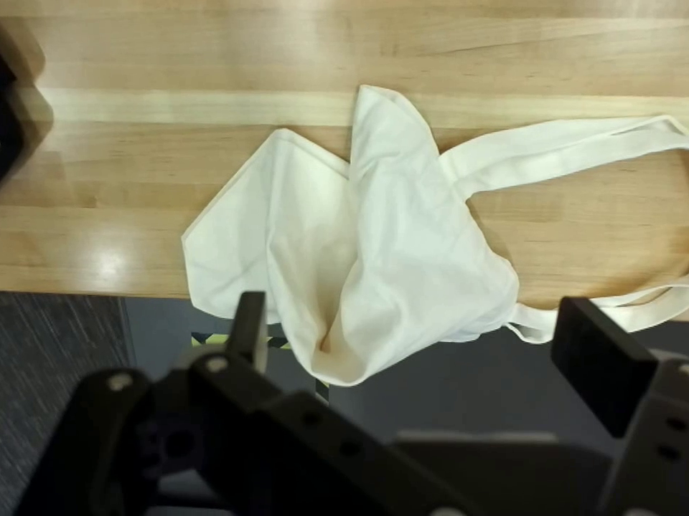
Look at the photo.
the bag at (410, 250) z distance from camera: 40 cm
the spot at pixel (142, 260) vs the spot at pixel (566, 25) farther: The spot at pixel (142, 260)
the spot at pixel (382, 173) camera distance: 39 cm
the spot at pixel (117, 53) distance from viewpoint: 40 cm
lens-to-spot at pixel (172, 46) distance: 40 cm
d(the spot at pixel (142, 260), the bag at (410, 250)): 26 cm
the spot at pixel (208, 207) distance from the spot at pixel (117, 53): 14 cm
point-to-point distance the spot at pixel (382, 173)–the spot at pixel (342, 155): 6 cm
